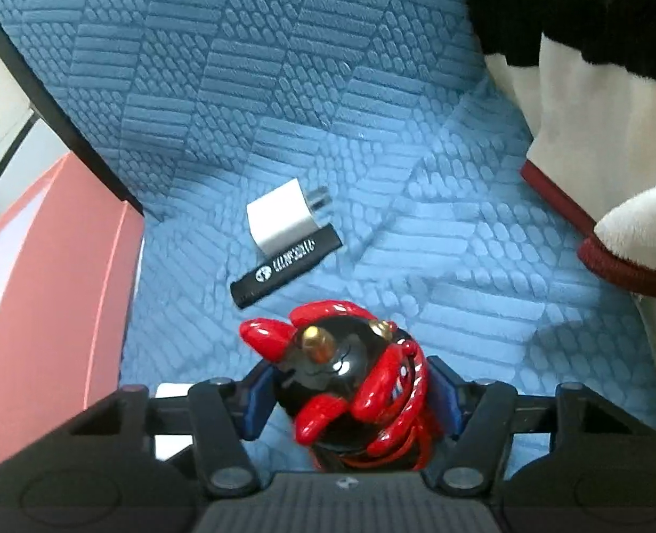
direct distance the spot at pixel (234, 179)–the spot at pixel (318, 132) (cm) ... 8.9
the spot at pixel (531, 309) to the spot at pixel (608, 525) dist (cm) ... 15.7
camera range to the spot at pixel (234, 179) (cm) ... 34.9
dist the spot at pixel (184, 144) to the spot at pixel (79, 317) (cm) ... 17.4
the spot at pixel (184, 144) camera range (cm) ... 32.4
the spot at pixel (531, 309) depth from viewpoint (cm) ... 17.8
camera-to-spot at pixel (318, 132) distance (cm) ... 32.2
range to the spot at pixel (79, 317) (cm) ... 26.2
